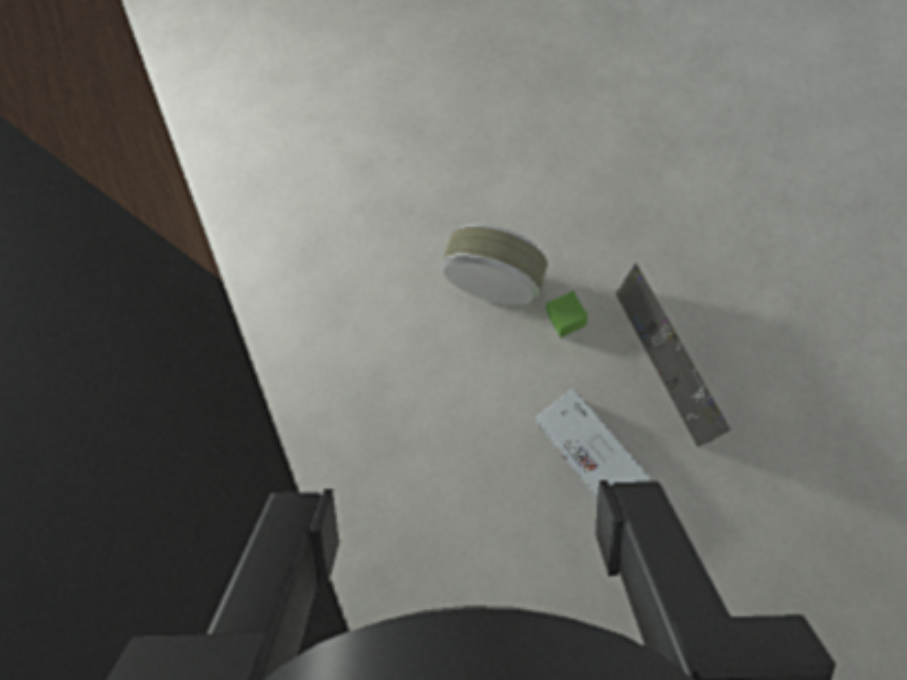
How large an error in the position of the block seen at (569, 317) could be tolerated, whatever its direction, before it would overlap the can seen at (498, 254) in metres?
0.009 meters
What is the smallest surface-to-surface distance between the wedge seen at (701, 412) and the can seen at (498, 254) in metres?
0.064 meters
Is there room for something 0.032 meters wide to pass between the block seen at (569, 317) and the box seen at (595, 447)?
yes
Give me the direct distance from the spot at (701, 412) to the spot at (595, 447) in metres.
0.082 meters
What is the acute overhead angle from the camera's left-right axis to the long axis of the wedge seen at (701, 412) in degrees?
70 degrees
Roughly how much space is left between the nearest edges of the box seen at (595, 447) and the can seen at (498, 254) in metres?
0.079 meters
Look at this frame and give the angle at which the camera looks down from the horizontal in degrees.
70 degrees
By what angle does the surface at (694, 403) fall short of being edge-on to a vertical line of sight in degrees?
13 degrees
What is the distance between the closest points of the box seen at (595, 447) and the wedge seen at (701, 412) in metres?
0.049 meters
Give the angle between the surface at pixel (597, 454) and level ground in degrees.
0 degrees
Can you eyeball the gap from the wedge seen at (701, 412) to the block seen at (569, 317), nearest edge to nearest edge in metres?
0.035 meters
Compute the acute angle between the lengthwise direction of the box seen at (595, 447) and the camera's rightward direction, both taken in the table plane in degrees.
54 degrees
